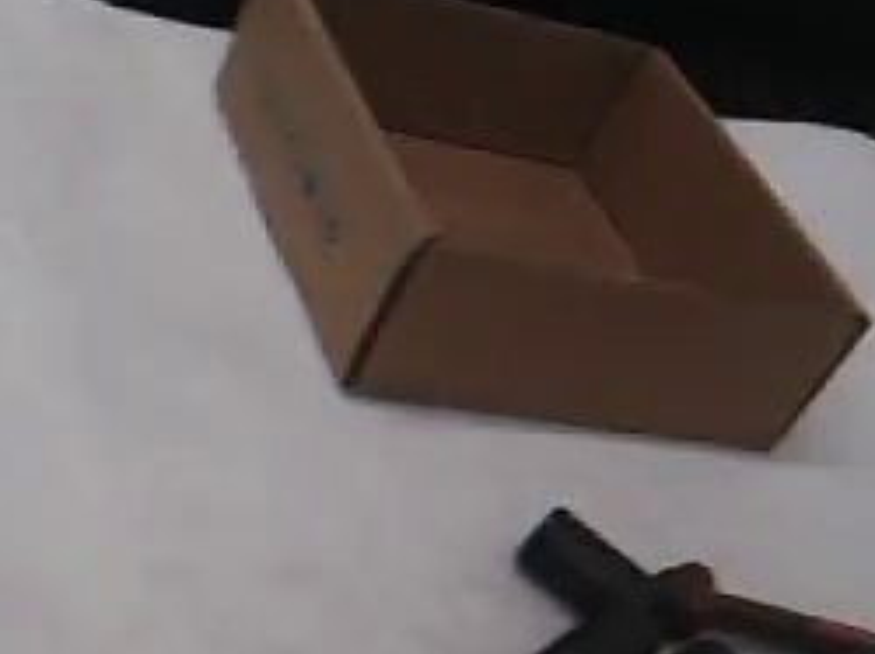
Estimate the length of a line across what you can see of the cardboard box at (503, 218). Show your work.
Actual size ≈ 19.1 cm
Edges: (240, 146), (864, 318)
Size in pixels = sqrt((864 - 240)^2 + (318 - 146)^2) = 647 px
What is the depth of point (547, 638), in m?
0.411
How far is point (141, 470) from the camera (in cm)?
40.6
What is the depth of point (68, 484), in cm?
39.1
